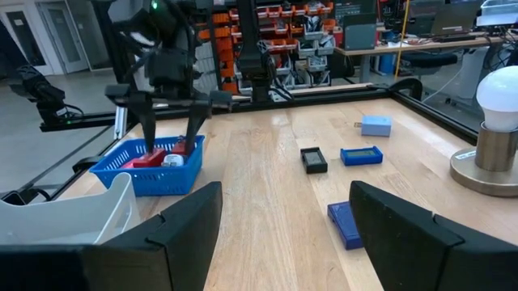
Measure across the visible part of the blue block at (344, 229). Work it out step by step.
Actual size ≈ 5.6 cm
Endpoints: (336, 204), (351, 249)
Apparent size = √((351 − 336)² + (249 − 204)²) = 47 px
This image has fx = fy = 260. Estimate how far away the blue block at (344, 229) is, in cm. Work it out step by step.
Depth = focal length × actual size ÷ apparent size = 260 × 5.6 ÷ 47 = 31.0 cm
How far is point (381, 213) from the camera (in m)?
0.081
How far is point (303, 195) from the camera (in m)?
0.374
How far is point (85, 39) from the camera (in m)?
4.983
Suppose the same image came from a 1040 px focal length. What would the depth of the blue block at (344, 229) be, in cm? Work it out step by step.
Depth = focal length × actual size ÷ apparent size = 1040 × 5.6 ÷ 47 = 123.9 cm
